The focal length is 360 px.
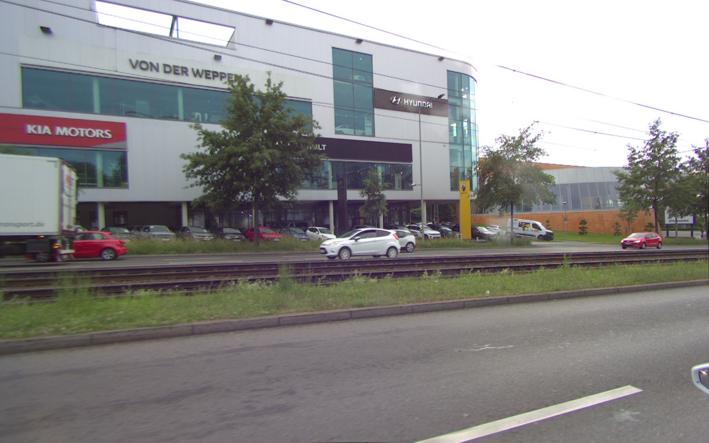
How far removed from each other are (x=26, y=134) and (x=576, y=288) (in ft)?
116

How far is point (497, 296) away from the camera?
22.6 feet

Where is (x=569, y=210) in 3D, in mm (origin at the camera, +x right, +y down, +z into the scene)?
(35744, -2165, 61235)

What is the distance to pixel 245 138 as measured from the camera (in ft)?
78.2

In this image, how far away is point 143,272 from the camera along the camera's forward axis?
1006 centimetres

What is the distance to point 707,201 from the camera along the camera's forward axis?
48.4 meters

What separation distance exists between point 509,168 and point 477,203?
4.16 metres

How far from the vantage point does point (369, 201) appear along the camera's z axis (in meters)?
28.6

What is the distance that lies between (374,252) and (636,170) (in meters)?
43.7

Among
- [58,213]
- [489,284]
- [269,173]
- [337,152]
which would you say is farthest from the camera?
[337,152]

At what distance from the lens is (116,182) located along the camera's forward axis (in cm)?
2925

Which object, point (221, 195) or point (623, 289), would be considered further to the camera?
point (221, 195)

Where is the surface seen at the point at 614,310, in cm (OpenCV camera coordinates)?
(448, 144, 634)

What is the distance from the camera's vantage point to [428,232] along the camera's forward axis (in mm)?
31873

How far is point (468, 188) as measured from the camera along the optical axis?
4077 cm

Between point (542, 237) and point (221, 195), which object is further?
point (542, 237)

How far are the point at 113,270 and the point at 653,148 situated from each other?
55444mm

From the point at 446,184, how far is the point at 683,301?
3794 cm

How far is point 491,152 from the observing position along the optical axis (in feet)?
114

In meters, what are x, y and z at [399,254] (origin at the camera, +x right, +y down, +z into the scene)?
(1.93, 1.34, 16.62)

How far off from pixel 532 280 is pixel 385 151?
1301 inches

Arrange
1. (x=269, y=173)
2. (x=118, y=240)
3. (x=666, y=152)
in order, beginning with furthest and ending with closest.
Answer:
(x=666, y=152)
(x=269, y=173)
(x=118, y=240)

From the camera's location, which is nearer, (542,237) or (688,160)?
(542,237)
